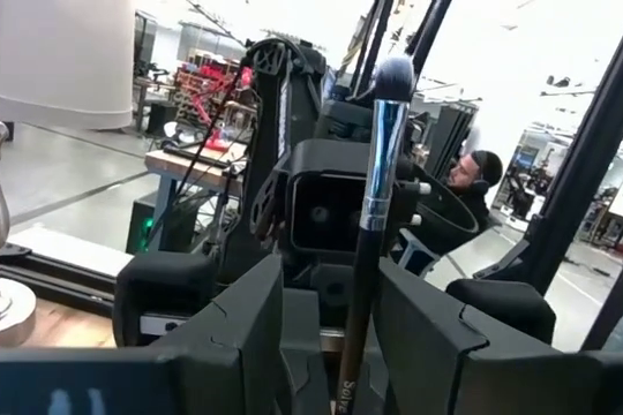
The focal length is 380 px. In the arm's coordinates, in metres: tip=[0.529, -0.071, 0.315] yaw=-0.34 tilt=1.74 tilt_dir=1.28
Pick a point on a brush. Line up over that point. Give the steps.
Brush: pixel (372, 208)
Where the gripper would land: (290, 402)
Offset right in the picture ~ 0.002 m
Offset up in the picture ~ -0.013 m, ignoring height (the point only appears above the landing spot because of the viewpoint)
Picture right, in the arm's axes = (cos(yaw), sin(yaw)) = (cos(-0.34), sin(-0.34)) = (0.943, -0.333)
Picture up, in the arm's axes = (-sin(yaw), cos(yaw)) = (0.333, 0.943)
Move = offset right * picture right + offset up * picture up = 0.002 * (0.943, -0.333) + (-0.013) * (0.333, 0.943) = (-0.002, -0.013) m
Target = tip + move = (0.529, -0.071) + (-0.002, -0.013) = (0.527, -0.084) m
Length of the move = sqrt((-0.002)**2 + (-0.013)**2) = 0.013 m
Lined up before the move (within 0.02 m)? 0.013 < 0.02, so yes
